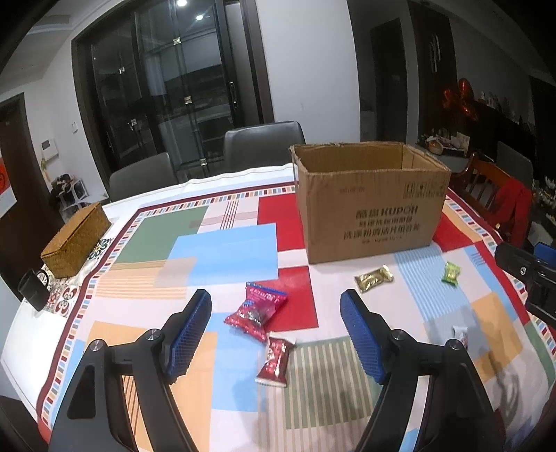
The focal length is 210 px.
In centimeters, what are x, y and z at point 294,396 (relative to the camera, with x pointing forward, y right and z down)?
(18.5, 2.0, 17.5)

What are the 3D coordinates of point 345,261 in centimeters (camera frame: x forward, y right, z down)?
(32.6, 11.1, 4.0)

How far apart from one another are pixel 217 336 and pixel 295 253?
0.19 meters

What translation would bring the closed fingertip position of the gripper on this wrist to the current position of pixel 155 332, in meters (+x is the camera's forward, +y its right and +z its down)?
(-0.061, -0.048, 0.004)

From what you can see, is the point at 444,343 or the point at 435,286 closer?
the point at 444,343

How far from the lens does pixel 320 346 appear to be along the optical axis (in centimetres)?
23.1

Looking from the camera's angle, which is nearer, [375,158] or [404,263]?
[404,263]

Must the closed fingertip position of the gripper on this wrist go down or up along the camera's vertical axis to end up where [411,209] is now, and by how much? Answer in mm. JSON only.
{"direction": "up", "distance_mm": 74}

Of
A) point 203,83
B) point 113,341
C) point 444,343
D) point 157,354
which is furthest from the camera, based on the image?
point 203,83

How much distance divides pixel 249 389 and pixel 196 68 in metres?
1.69

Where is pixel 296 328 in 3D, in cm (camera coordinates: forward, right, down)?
(25.6, 2.7, 11.7)

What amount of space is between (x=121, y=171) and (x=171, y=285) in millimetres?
797

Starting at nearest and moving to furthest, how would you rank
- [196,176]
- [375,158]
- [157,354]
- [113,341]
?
[157,354], [113,341], [375,158], [196,176]

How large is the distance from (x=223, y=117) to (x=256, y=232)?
4.238ft

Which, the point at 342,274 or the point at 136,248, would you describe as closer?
the point at 342,274

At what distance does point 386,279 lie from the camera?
0.931ft

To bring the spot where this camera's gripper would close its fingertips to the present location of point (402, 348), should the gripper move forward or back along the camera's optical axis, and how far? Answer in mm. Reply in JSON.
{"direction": "back", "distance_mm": 69}

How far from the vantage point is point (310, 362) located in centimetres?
21.6

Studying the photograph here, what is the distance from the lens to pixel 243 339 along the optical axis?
250 mm

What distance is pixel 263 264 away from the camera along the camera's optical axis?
35.1cm

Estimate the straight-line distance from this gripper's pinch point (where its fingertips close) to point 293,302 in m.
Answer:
0.17

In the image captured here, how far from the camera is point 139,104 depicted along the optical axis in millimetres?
1191

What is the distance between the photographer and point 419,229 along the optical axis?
29.2cm

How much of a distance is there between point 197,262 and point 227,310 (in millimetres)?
129

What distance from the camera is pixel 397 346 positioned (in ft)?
0.21

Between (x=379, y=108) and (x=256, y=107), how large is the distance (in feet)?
8.57

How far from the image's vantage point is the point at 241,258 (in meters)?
0.37
